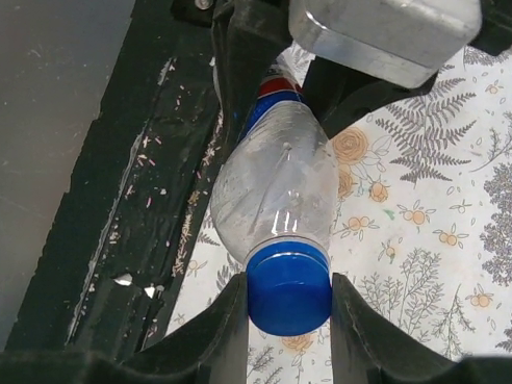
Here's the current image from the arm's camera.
Q: In the camera image, does the scuffed black strip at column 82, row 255 fail to be on the gripper's left?
A: No
Q: Which sideways nudge to the scuffed black strip is the risky one with the bottle at column 277, row 184 nearby, left or right from the camera's view?
A: Right
Q: If you ran a tape measure from the lens to each object, which of the blue cap at column 288, row 271 or the scuffed black strip would give the smaller reading?
A: The blue cap
Q: In image coordinates where y increases downward, which object has the smaller y value: the bottle at column 277, row 184 or the blue cap at column 288, row 271?
A: The bottle
